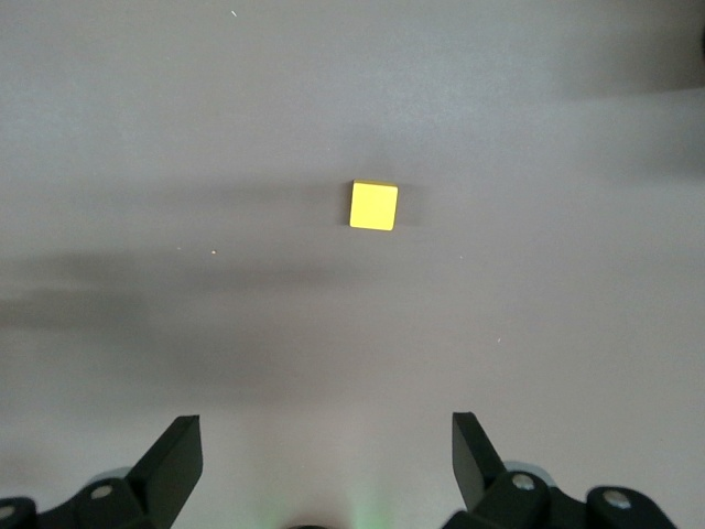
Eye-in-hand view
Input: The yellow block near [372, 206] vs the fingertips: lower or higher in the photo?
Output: higher
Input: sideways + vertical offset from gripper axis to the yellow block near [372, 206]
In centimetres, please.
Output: right 3.4 centimetres and up 8.9 centimetres
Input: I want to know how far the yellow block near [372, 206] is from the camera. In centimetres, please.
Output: 48.2 centimetres
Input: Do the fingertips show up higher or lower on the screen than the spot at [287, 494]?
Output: higher
